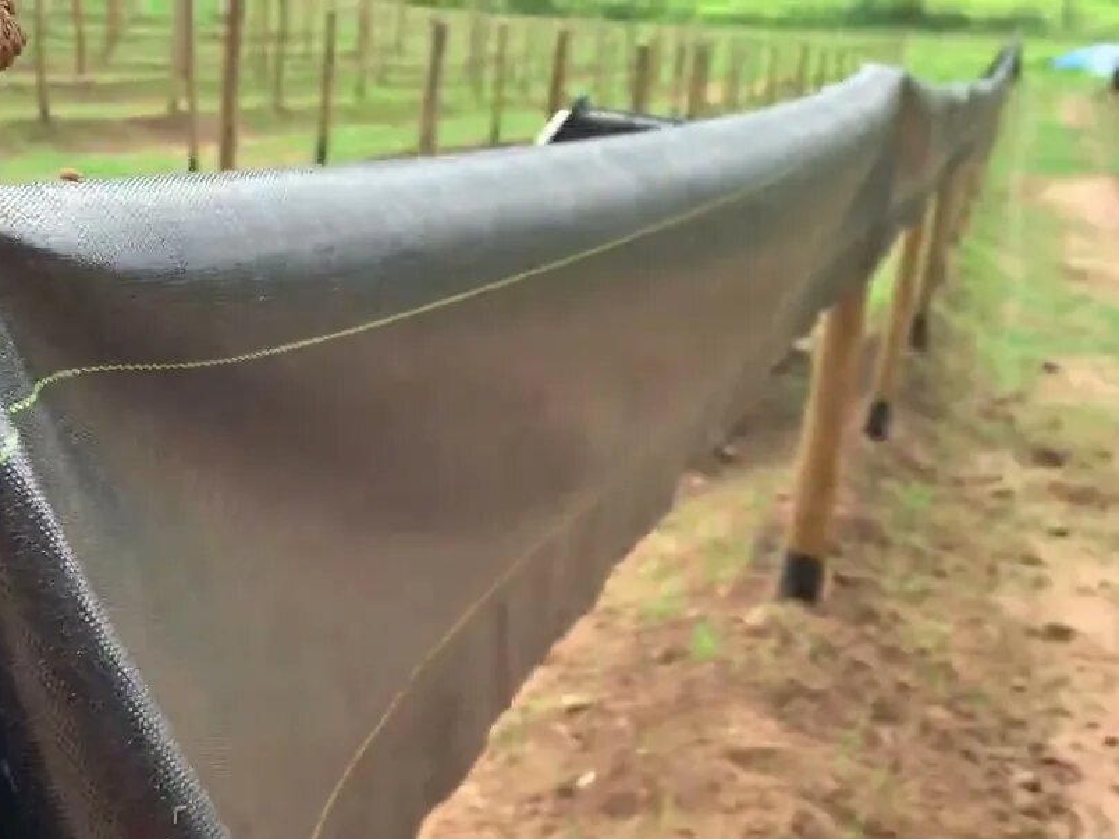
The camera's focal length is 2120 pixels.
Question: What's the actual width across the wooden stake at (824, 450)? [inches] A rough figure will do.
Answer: approximately 3 inches

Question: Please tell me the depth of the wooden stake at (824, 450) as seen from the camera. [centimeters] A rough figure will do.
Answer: approximately 393 centimeters

